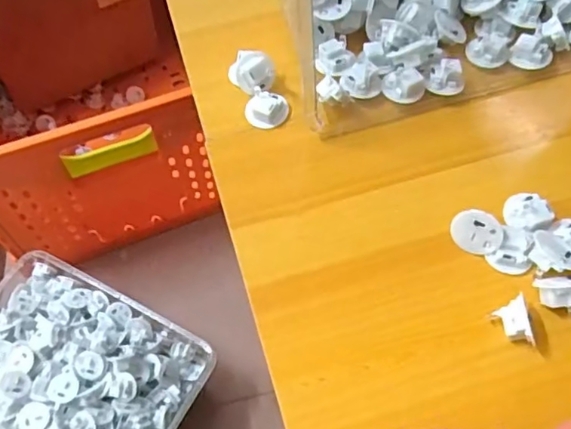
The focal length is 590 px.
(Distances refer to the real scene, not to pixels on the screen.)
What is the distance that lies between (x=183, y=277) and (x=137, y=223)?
0.12 m

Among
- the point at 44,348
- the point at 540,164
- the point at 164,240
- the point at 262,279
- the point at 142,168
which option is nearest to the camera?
the point at 262,279

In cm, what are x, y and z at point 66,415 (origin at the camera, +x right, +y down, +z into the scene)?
(-24.6, 22.5, 66.1)

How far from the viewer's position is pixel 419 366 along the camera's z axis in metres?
0.36

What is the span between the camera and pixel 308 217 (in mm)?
413

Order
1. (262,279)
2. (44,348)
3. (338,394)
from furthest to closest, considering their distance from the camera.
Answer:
(44,348), (262,279), (338,394)

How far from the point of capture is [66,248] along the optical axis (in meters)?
0.89

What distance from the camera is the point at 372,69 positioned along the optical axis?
44.9 cm

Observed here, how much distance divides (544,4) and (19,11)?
784 millimetres

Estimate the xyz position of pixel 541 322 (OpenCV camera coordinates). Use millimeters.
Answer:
(161, 68, 370)

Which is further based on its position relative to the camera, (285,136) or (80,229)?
(80,229)

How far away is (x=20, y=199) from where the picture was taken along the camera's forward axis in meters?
0.78

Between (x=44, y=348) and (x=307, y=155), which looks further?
(x=44, y=348)

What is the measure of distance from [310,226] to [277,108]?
102mm

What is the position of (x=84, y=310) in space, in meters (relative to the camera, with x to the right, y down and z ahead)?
(-0.263, 0.125, 0.766)

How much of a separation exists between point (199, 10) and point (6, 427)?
1.615ft

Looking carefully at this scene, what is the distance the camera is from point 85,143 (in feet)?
2.50

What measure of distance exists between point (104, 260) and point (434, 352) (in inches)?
27.48

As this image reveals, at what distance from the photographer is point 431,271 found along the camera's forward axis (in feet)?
1.29

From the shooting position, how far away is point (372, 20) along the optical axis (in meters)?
0.48

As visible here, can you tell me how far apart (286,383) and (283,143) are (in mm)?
182

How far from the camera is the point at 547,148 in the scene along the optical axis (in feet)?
1.45

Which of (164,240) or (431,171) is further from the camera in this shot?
(164,240)
